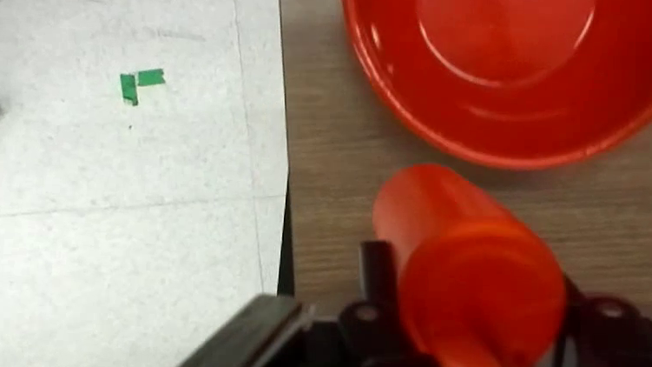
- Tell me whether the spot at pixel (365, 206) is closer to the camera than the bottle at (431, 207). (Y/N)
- N
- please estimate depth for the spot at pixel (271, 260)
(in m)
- 1.059 metres
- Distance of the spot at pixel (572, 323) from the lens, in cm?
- 13.1 centimetres
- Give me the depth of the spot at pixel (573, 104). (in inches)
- 12.0 inches
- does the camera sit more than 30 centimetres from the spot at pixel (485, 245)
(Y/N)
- N
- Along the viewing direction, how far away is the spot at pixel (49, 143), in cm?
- 104.6 centimetres
